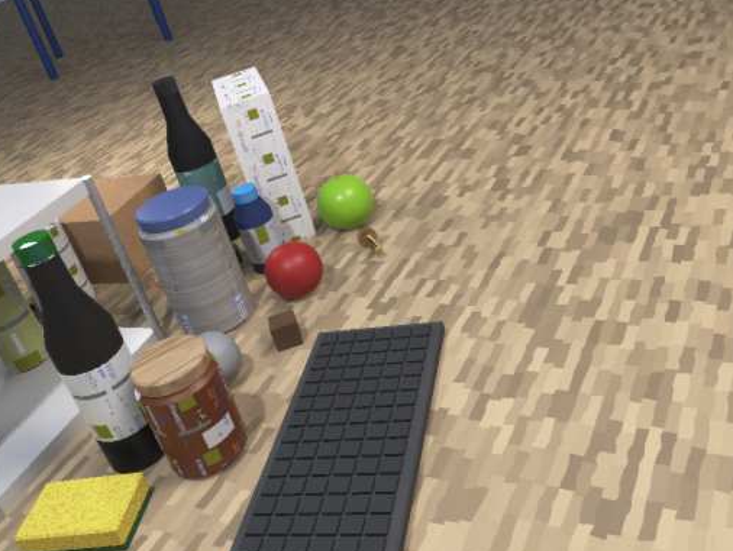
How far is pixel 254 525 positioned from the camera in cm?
59.6

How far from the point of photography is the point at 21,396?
0.839 metres

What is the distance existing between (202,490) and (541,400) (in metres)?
0.294

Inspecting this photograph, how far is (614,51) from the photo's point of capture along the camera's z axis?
131.5 centimetres

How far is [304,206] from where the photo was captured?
100.0cm

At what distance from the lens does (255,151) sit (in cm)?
95.1

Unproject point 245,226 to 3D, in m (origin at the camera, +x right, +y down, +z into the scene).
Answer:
(-0.145, -0.058, 0.933)

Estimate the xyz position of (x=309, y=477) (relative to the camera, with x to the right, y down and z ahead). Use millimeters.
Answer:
(-46, 160, 628)

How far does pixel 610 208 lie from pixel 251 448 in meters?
0.480

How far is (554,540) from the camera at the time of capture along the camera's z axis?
0.539 meters

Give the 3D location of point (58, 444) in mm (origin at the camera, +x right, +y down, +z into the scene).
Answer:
(-299, 163, 763)

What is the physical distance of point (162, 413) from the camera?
63.9 cm

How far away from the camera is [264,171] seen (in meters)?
0.966

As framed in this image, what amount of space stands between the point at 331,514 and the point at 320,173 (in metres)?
0.695

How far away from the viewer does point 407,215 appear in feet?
3.283

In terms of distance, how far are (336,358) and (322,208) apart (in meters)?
0.288
